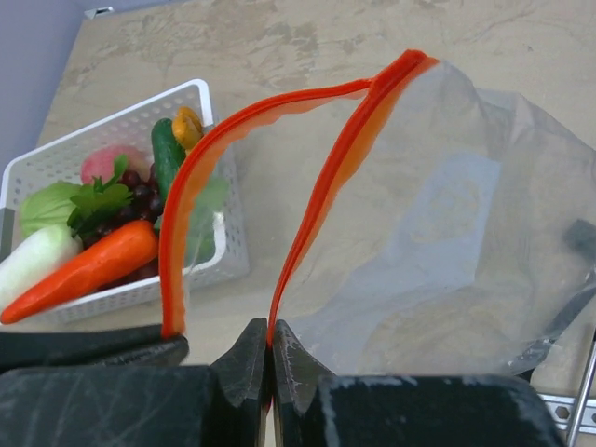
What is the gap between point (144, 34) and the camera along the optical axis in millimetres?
611

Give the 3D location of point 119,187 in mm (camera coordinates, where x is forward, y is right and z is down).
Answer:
(353, -160, -32)

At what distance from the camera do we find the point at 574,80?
0.383m

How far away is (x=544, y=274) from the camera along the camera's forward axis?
330 millimetres

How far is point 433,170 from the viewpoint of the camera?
15.25 inches

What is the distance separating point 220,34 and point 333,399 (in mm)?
602

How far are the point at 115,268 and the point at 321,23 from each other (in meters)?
0.375

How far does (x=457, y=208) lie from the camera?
0.364m

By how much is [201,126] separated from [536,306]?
0.336m

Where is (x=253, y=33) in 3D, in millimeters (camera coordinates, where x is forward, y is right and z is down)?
(535, -59, -252)

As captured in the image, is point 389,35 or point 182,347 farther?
point 389,35

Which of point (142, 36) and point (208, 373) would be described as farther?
point (142, 36)

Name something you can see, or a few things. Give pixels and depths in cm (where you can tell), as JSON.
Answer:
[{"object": "zip-top bag", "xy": [451, 251], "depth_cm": 35.5}, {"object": "orange carrot", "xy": [83, 270], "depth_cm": 37.2}, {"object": "white basket", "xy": [112, 121], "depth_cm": 45.2}, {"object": "zipper", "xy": [358, 129]}]

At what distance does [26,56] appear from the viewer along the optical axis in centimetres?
61.1

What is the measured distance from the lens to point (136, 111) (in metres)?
0.445

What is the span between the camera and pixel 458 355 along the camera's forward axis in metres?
0.337

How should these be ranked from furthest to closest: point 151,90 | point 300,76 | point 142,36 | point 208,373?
point 142,36 > point 151,90 > point 300,76 > point 208,373

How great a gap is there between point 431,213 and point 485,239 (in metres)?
0.051
